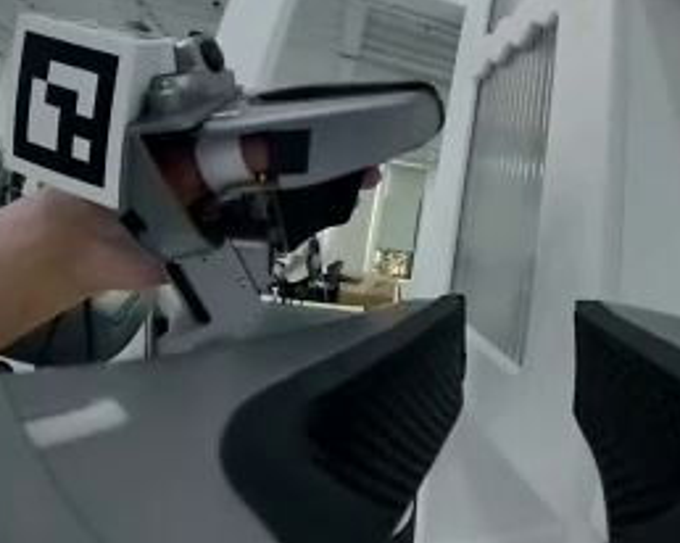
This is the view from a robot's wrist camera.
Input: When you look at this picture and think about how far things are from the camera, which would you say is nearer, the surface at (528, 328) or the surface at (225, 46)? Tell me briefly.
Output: The surface at (528, 328), by the look of it.
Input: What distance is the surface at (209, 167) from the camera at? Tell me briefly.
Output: Close to 176 millimeters.
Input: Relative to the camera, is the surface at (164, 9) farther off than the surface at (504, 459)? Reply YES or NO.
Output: YES.
